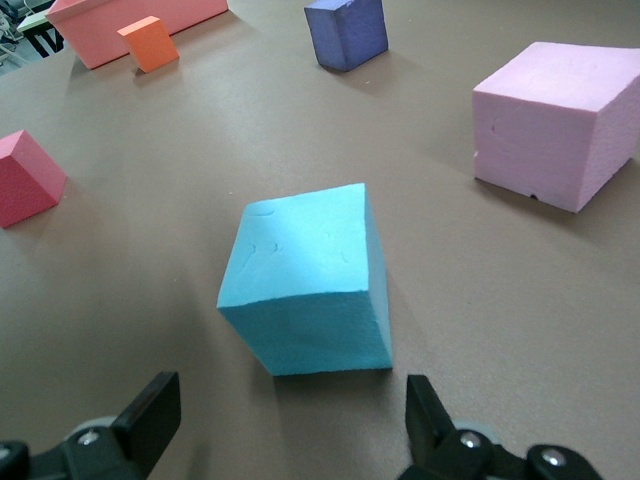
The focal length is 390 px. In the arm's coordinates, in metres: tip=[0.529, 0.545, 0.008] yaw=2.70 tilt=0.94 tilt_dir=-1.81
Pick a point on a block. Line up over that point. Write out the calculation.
Block: pixel (303, 295)
Going straight down, the gripper lands at: (309, 400)
Offset right in the picture ≈ 0.016 m
Offset up in the picture ≈ 0.011 m
Picture right, in the arm's axes = (cos(yaw), sin(yaw)) = (cos(2.70), sin(2.70)) = (-0.904, 0.427)
Picture up, in the arm's axes = (-sin(yaw), cos(yaw)) = (-0.427, -0.904)
Move = offset right × picture right + offset up × picture up = 0.016 × (-0.904, 0.427) + 0.011 × (-0.427, -0.904) = (-0.019, -0.003) m
Target = tip + move = (0.529, 0.545) + (-0.019, -0.003) = (0.510, 0.542) m
Length of the move = √((-0.019)² + (-0.003)²) = 0.019 m
Lined up before moving (within 0.02 m)? 0.019 < 0.02, so yes
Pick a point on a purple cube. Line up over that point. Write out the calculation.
Purple cube: pixel (347, 29)
Going straight down, the gripper lands at: (309, 400)
Offset right in the picture ≈ 0.051 m
Offset up in the picture ≈ 0.356 m
Picture right, in the arm's axes = (cos(yaw), sin(yaw)) = (cos(2.70), sin(2.70)) = (-0.904, 0.427)
Picture up, in the arm's axes = (-sin(yaw), cos(yaw)) = (-0.427, -0.904)
Move = offset right × picture right + offset up × picture up = 0.051 × (-0.904, 0.427) + 0.356 × (-0.427, -0.904) = (-0.198, -0.300) m
Target = tip + move = (0.529, 0.545) + (-0.198, -0.300) = (0.331, 0.245) m
Length of the move = √((-0.198)² + (-0.300)²) = 0.359 m
Lined up before moving (within 0.02 m)? 0.359 ≥ 0.02, so no
